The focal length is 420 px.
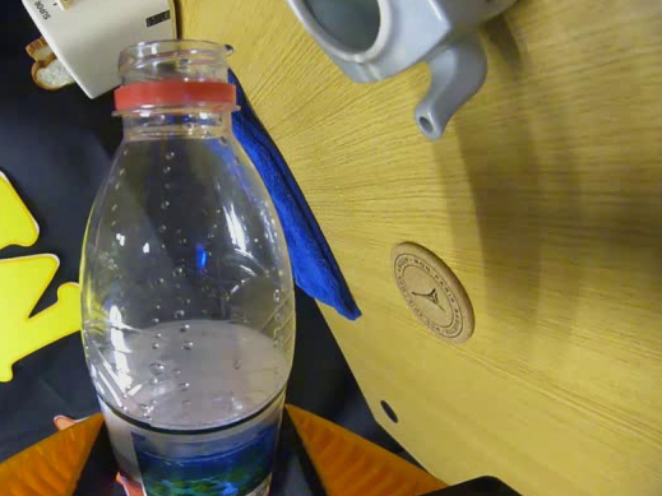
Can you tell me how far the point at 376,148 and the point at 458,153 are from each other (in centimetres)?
8.7

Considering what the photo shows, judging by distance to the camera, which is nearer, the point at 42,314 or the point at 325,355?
the point at 42,314

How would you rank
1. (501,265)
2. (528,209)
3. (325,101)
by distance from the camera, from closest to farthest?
(528,209)
(501,265)
(325,101)

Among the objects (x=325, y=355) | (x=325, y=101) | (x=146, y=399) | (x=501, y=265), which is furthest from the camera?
(x=325, y=355)

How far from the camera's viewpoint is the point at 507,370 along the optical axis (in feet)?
1.057

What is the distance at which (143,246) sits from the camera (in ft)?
0.273

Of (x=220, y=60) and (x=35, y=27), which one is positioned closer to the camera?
(x=220, y=60)

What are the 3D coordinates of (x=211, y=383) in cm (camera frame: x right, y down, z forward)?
(-2.7, 3.7, 9.0)

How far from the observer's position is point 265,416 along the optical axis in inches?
4.05

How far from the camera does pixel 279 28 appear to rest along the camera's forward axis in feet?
0.942

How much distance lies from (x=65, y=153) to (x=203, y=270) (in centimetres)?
56.9

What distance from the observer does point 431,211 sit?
0.296 meters

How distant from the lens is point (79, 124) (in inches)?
19.60

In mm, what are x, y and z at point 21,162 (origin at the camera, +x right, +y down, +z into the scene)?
(-456, -153, 471)

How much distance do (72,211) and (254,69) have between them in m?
0.376

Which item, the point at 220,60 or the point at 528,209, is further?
the point at 528,209

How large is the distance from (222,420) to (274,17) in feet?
1.041

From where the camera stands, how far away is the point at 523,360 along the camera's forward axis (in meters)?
0.292

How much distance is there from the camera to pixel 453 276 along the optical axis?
316 millimetres

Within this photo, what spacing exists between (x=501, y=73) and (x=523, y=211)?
0.283 feet

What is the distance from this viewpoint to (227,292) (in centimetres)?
9.1

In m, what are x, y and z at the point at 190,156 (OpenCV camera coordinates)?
(-0.032, -0.025, 0.089)

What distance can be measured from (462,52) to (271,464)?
16.5 cm
